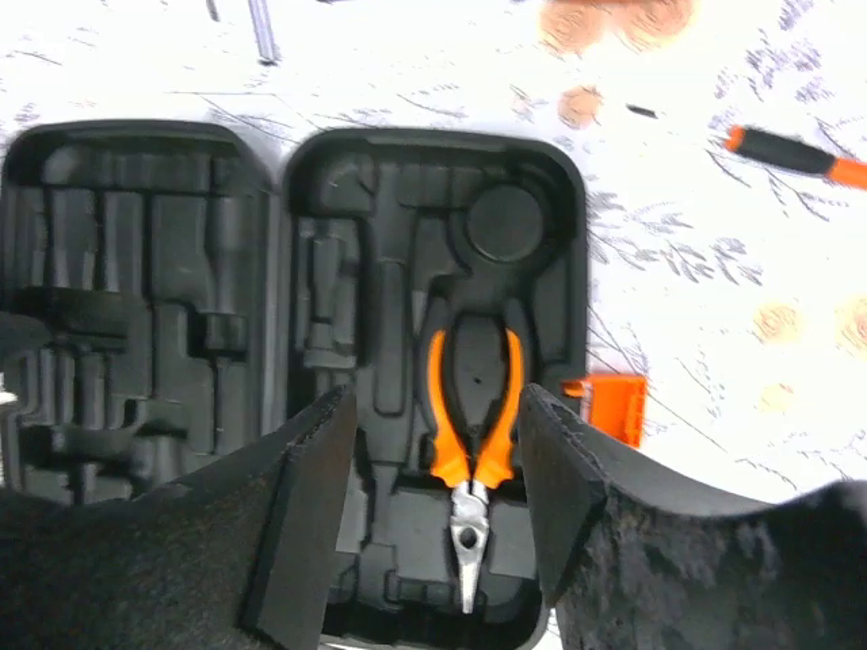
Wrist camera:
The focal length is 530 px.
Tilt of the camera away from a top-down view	10°
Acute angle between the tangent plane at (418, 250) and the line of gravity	77°
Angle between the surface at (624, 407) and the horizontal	5°
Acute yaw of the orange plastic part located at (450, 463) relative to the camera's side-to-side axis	86°
